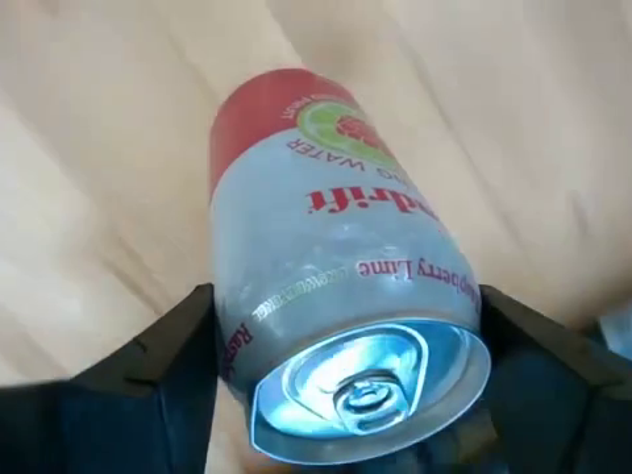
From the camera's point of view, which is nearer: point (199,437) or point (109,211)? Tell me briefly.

That would be point (199,437).

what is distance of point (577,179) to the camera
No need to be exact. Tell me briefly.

About 23cm from the camera.

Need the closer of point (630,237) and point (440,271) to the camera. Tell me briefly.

Pretty sure it's point (440,271).

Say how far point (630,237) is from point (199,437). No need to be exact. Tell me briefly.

Estimated: 26cm.

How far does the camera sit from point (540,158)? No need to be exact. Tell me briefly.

Point (540,158) sits about 23cm away.

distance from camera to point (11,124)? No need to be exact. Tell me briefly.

About 24cm from the camera.

